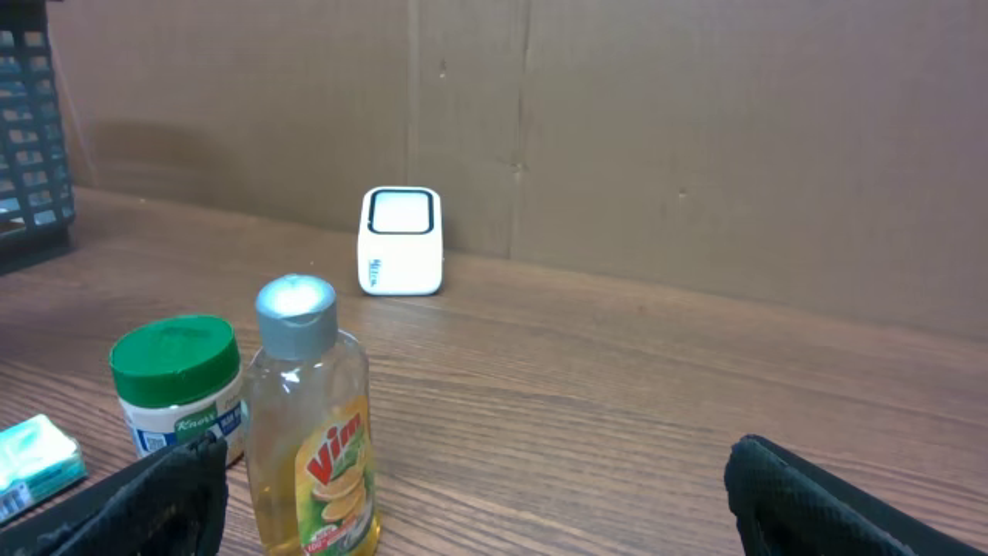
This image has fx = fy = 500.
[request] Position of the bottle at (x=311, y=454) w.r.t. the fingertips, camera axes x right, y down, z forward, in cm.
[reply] -7.8, 4.3, 12.3
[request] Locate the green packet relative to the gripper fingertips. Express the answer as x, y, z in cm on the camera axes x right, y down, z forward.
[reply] -25.8, 7.5, 19.2
